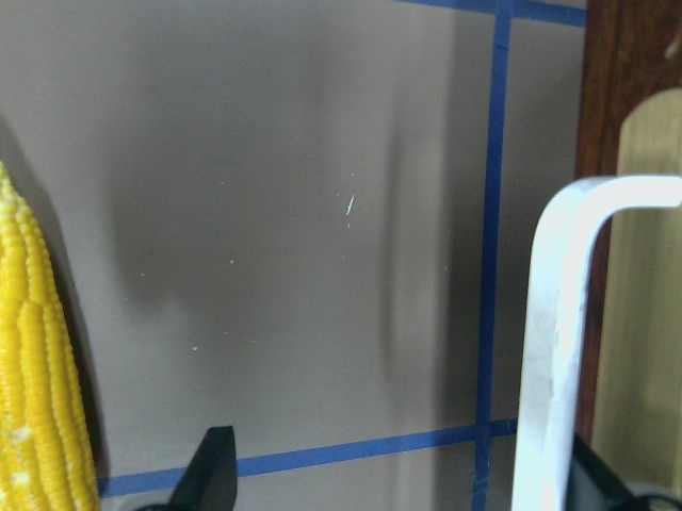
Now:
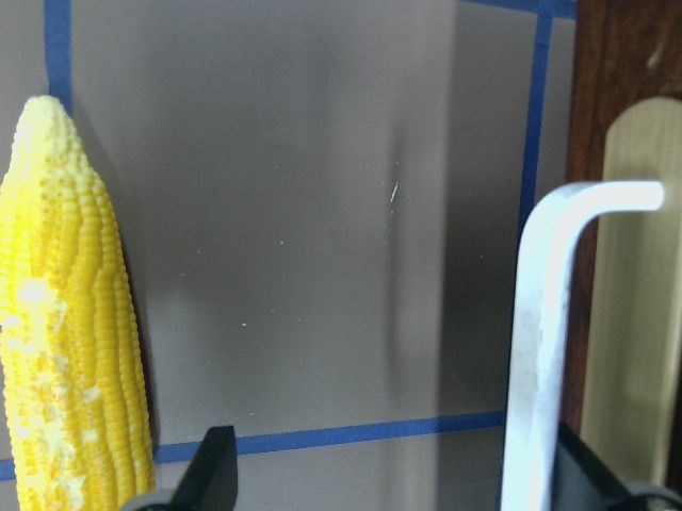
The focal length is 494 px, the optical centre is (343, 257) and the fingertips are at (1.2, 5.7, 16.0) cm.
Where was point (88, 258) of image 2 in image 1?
[11, 290]
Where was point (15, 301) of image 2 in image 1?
out of view
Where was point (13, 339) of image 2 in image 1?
out of view
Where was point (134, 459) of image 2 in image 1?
[75, 498]
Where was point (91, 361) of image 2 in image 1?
[19, 399]
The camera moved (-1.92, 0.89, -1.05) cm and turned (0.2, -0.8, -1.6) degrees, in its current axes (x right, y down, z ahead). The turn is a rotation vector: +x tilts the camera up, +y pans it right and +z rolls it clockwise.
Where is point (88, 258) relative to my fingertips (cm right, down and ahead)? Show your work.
Same point in image 1: (11, 290)
Lens distortion: small
With the camera's turn undone = (11, 290) rotated by (-0.2, 0.8, 1.6) degrees = (20, 282)
Disparity in x = 20 − 88 = -68 px
Pixels from centre = 20 − 343 = -323 px
Depth = (focal length × move right − pixels from centre × move ahead) ÷ disparity = (494 × (-1.92) − (-323) × (-1.05)) ÷ (-68) = (-948.48 − 339.15) ÷ (-68) = -1287.63 ÷ (-68) = 18.9 cm
Right of the camera = (x − centre x) × depth ÷ focal length = (88 − 343) × 18.9 ÷ 494 = -9.8 cm
Down from the camera = (y − centre y) × depth ÷ focal length = (258 − 257) × 18.9 ÷ 494 = 0.0 cm
Offset = (right, down, depth) − fingertips = (-9.8, 0.0, 18.9) − (1.2, 5.7, 16.0) = (-11.0, -5.7, 2.9) cm
Would closing now pinch that exact spot? no
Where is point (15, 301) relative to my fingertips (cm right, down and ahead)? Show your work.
Same point in image 1: out of view, so can't triangulate
Estimated depth ≈ 18.0 cm
Right of the camera = (x − centre x) × depth ÷ focal length = (15 − 343) × 18.0 ÷ 494 = -12.0 cm
Down from the camera = (y − centre y) × depth ÷ focal length = (301 − 257) × 18.0 ÷ 494 = 1.6 cm
Offset = (right, down, depth) − fingertips = (-12.0, 1.6, 18.0) − (1.2, 5.7, 16.0) = (-13.2, -4.1, 2.0) cm
Would closing now pinch that exact spot? no
